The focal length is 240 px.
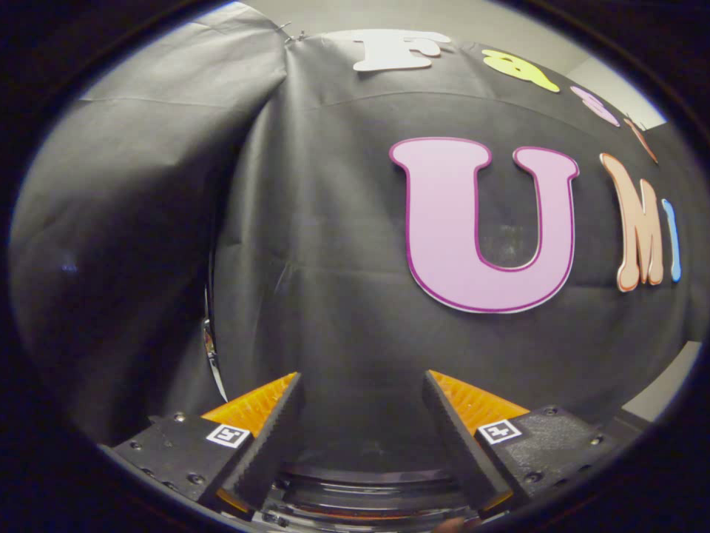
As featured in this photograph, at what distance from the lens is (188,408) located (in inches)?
9.81

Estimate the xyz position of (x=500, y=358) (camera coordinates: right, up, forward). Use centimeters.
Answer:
(21.5, -15.6, 28.8)

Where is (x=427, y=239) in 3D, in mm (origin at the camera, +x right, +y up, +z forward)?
(99, 43, 322)

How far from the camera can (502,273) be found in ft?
0.97

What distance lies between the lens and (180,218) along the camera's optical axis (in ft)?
0.78

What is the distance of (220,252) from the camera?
0.31m

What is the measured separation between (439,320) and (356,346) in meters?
0.13

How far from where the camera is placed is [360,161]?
0.35 metres

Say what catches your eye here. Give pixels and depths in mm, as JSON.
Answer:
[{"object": "draped cloth booth wall", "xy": [304, 243], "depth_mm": 346}, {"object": "thin shiny metal strip", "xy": [211, 348], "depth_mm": 315}]

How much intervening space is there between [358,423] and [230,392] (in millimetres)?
227

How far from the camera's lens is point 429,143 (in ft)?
1.06

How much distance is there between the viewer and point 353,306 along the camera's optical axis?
0.34 meters

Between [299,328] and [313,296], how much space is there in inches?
2.33

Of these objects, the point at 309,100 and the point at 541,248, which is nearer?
the point at 541,248

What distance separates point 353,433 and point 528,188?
0.55 metres

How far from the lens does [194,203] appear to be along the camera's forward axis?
0.25 m

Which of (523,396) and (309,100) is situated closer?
(523,396)
